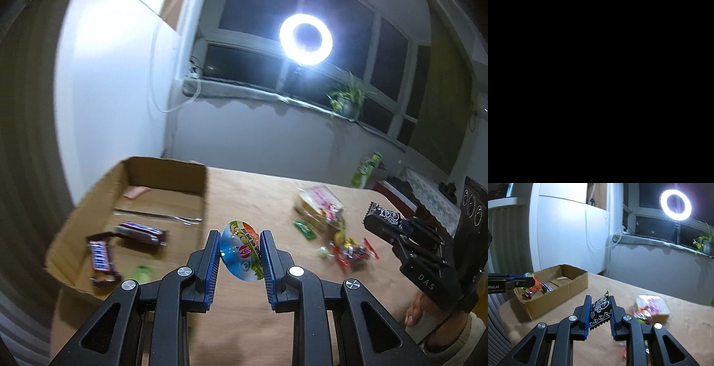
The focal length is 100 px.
Now determine: the black crinkly sachet seen at (600, 312) or the spot at (670, 244), which is farther from the camera? Format: JSON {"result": "spot at (670, 244)"}
Distance between the black crinkly sachet seen at (600, 312) and the spot at (598, 266) please
(in centimeters) Format: JSON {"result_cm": 76.3}
I want to know how far the spot at (598, 266) is from the camera. (in centimeters) Format: JSON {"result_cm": 85.3}
distance camera the spot at (660, 268)
(in centimeters) Format: JSON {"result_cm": 70.7}
Camera-wise, the spot at (675, 311) or the spot at (596, 289), which is closer? Format: JSON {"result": "spot at (675, 311)"}
